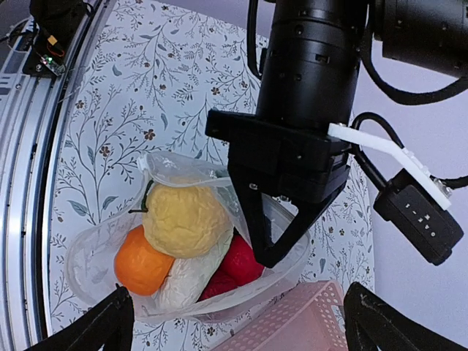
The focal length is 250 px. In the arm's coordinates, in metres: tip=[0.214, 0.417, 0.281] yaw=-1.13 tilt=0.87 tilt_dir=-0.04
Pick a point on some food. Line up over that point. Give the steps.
Food: pixel (142, 267)
Going straight down, the gripper lands at: (162, 271)
Error right in the picture ~ -0.020 m
Error up in the picture ~ 0.004 m
Picture right, in the arm's axes = (cos(yaw), sin(yaw)) = (cos(-1.13), sin(-1.13)) = (0.427, -0.904)
Picture up, in the arm's axes = (-sin(yaw), cos(yaw)) = (0.904, 0.427)
Move = error right * picture right + error up * picture up = -0.020 * (0.427, -0.904) + 0.004 * (0.904, 0.427) = (-0.005, 0.020) m
New position = tip + move = (0.214, 0.417) + (-0.005, 0.020) = (0.209, 0.437) m
Distance to move = sqrt((-0.005)**2 + 0.020**2) = 0.021 m
Lined up before the move (within 0.02 m)? 0.021 >= 0.02, so no
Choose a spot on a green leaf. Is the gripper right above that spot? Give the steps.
Green leaf: pixel (80, 208)
Going straight down, the gripper lands at: (162, 271)
Error right in the picture ~ -0.100 m
Error up in the picture ~ 0.071 m
Picture right, in the arm's axes = (cos(yaw), sin(yaw)) = (cos(-1.13), sin(-1.13)) = (0.427, -0.904)
Picture up, in the arm's axes = (-sin(yaw), cos(yaw)) = (0.904, 0.427)
Move = error right * picture right + error up * picture up = -0.100 * (0.427, -0.904) + 0.071 * (0.904, 0.427) = (0.021, 0.121) m
New position = tip + move = (0.214, 0.417) + (0.021, 0.121) = (0.235, 0.538) m
Distance to move = sqrt(0.021**2 + 0.121**2) = 0.123 m
Lined up (within 0.02 m)? 0.123 >= 0.02, so no
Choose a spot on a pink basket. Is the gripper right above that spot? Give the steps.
Pink basket: pixel (301, 323)
Going straight down, the gripper lands at: (162, 271)
Error right in the picture ~ 0.282 m
Error up in the picture ~ -0.132 m
Picture right, in the arm's axes = (cos(yaw), sin(yaw)) = (cos(-1.13), sin(-1.13)) = (0.427, -0.904)
Picture up, in the arm's axes = (-sin(yaw), cos(yaw)) = (0.904, 0.427)
Move = error right * picture right + error up * picture up = 0.282 * (0.427, -0.904) + (-0.132) * (0.904, 0.427) = (0.001, -0.311) m
New position = tip + move = (0.214, 0.417) + (0.001, -0.311) = (0.215, 0.106) m
Distance to move = sqrt(0.001**2 + (-0.311)**2) = 0.311 m
Lined up (within 0.02 m)? 0.311 >= 0.02, so no
